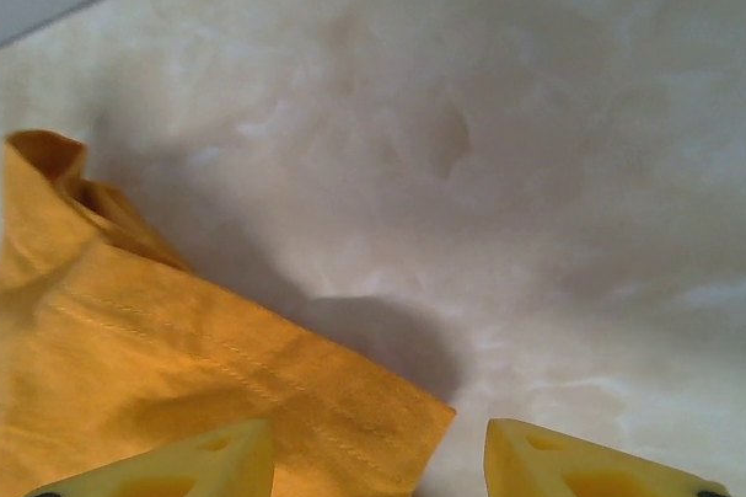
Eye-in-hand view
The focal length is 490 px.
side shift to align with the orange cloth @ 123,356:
71 millimetres to the left.
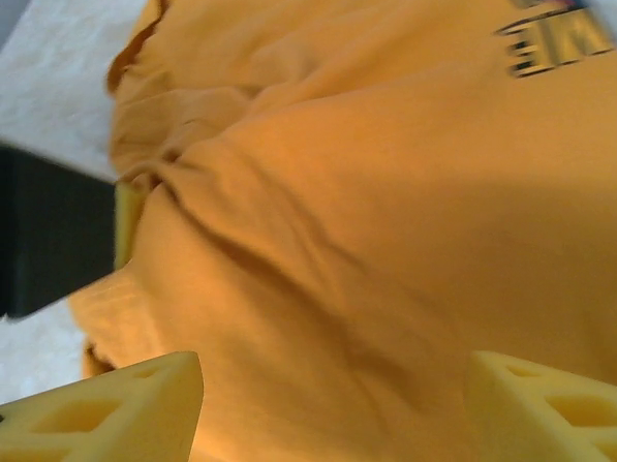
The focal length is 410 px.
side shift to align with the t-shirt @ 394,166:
27 millimetres to the right.
